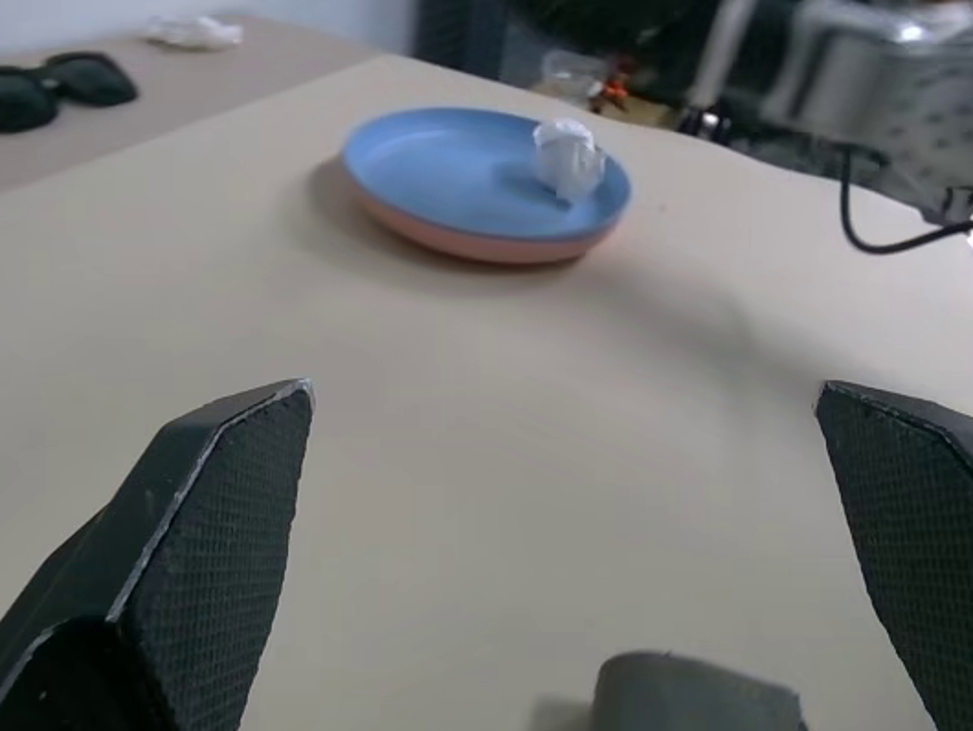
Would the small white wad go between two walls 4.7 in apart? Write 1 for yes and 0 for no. 1
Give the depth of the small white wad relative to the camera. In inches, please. 19.5 in.
